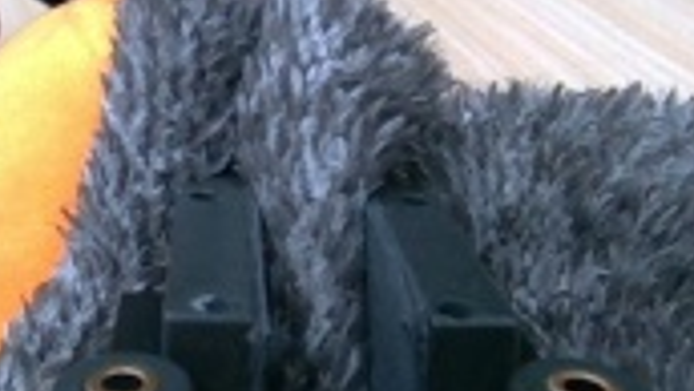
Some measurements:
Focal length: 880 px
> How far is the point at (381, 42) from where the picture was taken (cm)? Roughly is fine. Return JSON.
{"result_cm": 10}
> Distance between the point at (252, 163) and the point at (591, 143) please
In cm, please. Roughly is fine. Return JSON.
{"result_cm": 4}
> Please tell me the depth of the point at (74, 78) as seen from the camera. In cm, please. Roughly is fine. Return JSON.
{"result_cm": 12}
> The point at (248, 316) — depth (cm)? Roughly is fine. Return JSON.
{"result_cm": 7}
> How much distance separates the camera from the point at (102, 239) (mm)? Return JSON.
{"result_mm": 92}
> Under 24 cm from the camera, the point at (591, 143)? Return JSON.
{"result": true}
